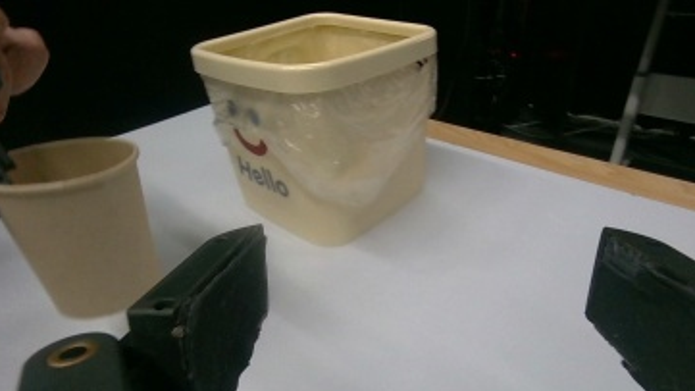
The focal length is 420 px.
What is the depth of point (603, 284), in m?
0.09
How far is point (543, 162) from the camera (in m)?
0.50
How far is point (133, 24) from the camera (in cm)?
63.5
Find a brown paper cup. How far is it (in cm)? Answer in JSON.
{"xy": [70, 207], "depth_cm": 19.2}
